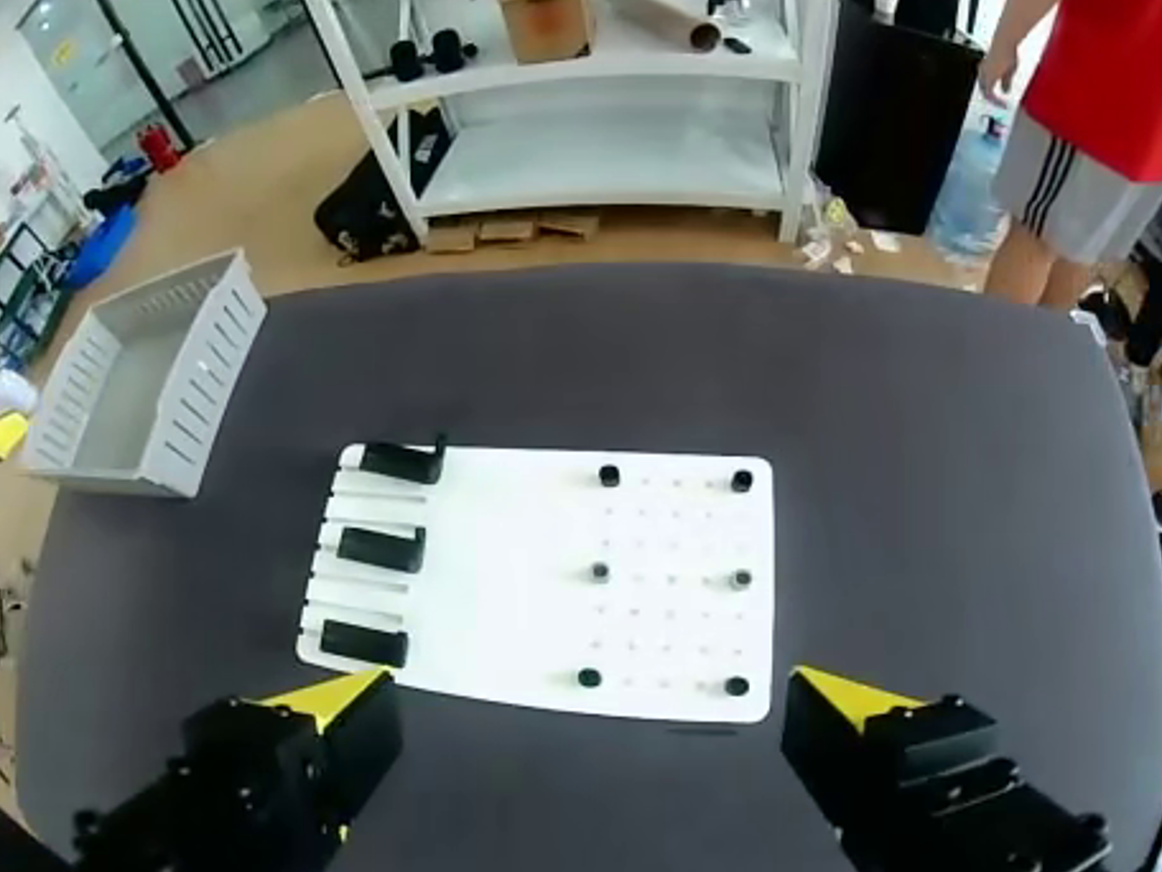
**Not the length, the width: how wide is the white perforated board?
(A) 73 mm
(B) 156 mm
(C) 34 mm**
(B) 156 mm

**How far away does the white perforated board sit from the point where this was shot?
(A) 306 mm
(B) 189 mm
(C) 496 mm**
(A) 306 mm

